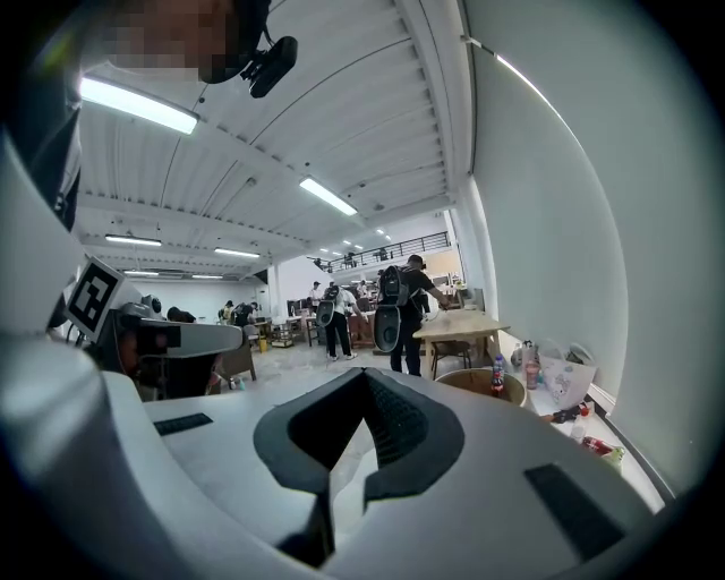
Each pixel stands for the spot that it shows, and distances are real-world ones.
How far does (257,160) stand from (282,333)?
14.423 feet

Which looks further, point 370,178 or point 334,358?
point 334,358

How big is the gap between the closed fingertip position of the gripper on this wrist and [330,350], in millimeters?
3259

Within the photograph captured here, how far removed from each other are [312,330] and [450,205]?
453.2cm

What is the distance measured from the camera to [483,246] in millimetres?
1808

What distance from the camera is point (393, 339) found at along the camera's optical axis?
5.140ft

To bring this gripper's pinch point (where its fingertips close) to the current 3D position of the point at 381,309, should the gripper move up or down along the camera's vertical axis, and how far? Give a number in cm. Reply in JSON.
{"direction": "down", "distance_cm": 18.8}

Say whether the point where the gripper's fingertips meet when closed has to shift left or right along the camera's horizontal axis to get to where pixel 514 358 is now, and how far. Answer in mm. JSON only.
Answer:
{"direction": "right", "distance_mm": 1144}

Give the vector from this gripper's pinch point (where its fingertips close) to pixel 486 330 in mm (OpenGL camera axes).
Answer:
(968, -298, -1037)

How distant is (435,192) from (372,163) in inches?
58.13

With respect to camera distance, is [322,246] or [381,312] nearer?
[381,312]

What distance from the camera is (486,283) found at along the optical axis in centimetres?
181.9

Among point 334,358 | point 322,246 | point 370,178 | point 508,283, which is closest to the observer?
point 508,283

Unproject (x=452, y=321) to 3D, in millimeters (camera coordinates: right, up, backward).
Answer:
(943, -380, -1665)

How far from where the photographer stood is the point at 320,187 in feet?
6.24

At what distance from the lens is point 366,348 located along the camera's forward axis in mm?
3562

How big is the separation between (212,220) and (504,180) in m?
4.18

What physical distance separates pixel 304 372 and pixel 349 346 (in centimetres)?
94.4

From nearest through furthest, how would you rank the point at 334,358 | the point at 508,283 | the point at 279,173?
the point at 508,283 < the point at 279,173 < the point at 334,358

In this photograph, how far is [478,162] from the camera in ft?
4.66

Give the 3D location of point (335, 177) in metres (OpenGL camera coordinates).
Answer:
(-0.391, 1.551, -2.207)

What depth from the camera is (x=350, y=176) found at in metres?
2.23

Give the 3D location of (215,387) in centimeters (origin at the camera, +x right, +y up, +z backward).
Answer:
(-100.5, -70.3, -84.6)

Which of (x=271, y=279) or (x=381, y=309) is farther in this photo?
(x=271, y=279)

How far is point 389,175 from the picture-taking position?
2.29 meters

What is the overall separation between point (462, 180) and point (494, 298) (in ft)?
5.25

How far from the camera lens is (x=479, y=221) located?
5.944ft
